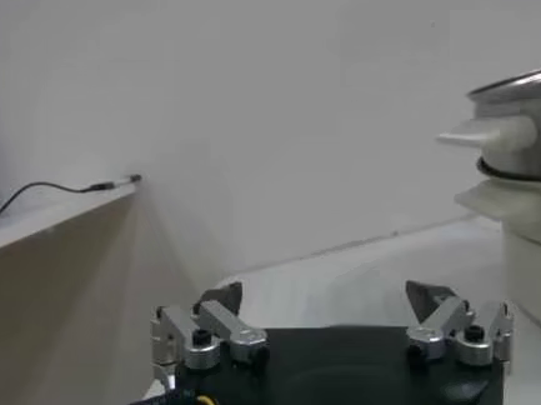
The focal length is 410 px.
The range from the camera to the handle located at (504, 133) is 309 mm.
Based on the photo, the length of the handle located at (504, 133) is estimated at 78 mm.
